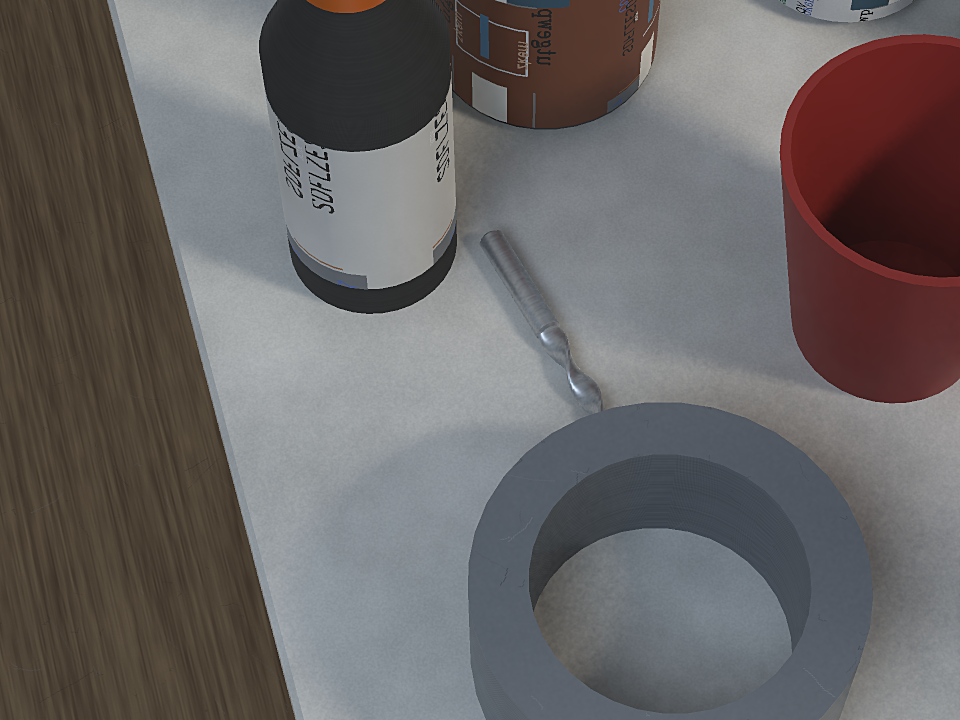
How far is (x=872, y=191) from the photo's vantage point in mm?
708

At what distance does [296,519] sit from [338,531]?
0.043 feet

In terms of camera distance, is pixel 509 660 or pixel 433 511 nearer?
pixel 509 660

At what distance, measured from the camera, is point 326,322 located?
719 mm

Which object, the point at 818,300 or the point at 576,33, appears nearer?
the point at 818,300

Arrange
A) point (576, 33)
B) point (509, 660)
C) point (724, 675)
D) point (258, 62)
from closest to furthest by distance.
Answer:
1. point (509, 660)
2. point (724, 675)
3. point (576, 33)
4. point (258, 62)

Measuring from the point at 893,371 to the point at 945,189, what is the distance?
63 mm

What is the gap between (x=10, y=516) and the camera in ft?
5.290

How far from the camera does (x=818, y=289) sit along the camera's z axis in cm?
65.6

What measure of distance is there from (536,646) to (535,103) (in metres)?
0.199

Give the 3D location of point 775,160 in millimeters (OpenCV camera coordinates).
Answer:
(95, -64, 747)

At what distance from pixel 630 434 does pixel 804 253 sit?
2.77 inches

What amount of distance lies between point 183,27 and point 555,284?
0.159 metres

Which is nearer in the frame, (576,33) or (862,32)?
(576,33)

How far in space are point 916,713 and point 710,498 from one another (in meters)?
0.084

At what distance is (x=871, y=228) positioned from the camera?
0.722m

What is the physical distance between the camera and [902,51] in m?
0.661

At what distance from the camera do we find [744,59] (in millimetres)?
767

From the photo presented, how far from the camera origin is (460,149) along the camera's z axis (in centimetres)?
75.0

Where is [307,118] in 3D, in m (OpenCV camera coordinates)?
(-0.047, -0.066, 0.634)

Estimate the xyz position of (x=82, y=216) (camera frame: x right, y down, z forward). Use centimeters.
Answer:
(-29.8, -10.7, 173.4)

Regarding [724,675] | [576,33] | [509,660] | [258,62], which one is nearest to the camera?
[509,660]

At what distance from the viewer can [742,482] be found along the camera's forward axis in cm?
64.2
